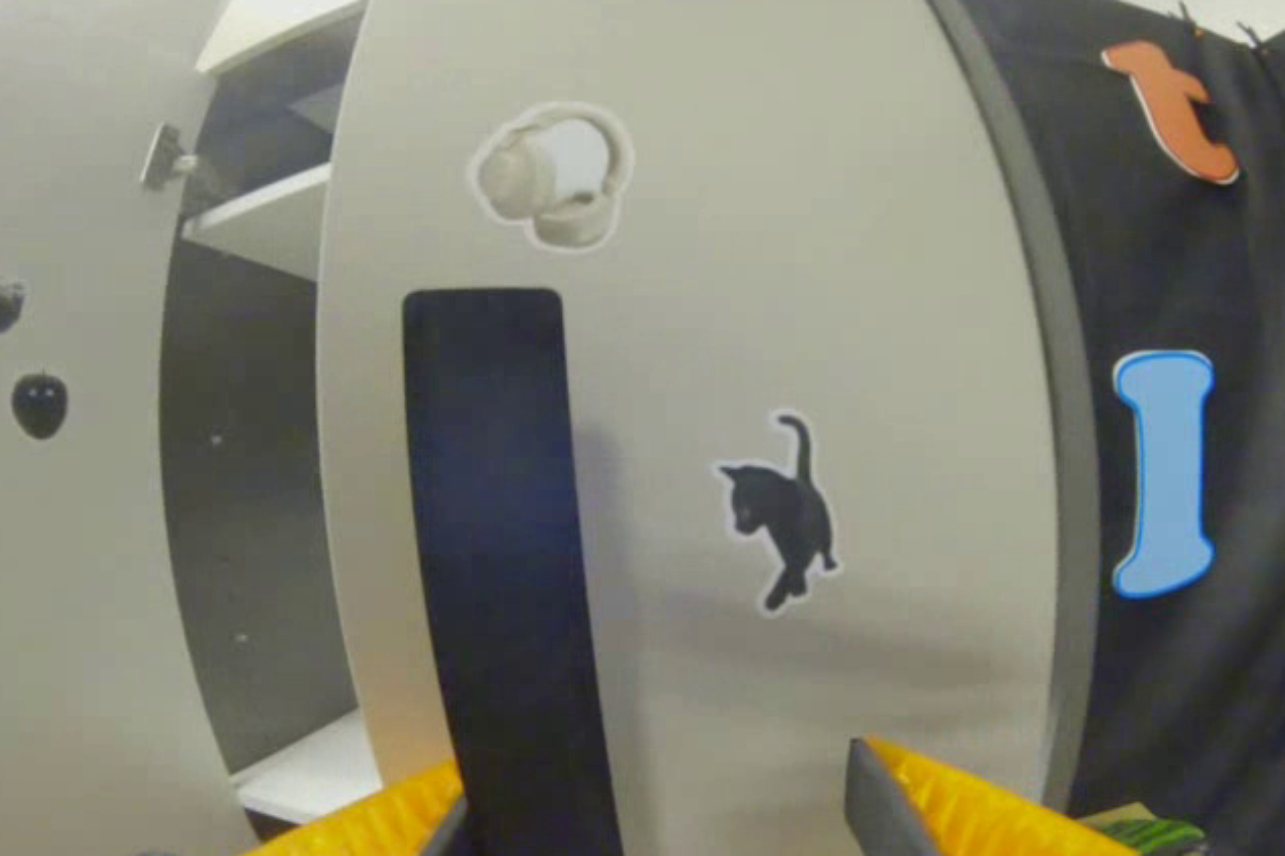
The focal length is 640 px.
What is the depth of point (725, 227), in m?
0.150
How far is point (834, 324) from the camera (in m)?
0.158
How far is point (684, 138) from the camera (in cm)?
14.7
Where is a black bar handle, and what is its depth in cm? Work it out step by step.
Pixel: (494, 595)
Opposite edges: (425, 605), (586, 587)
Span in pixels = sqrt((586 - 425)**2 + (605 - 587)**2) = 162 px
Actual span ~ 3.1 cm
Distance from the camera = focal length * actual span / span in pixels = 640 * 3.1 / 162 = 12.2 cm
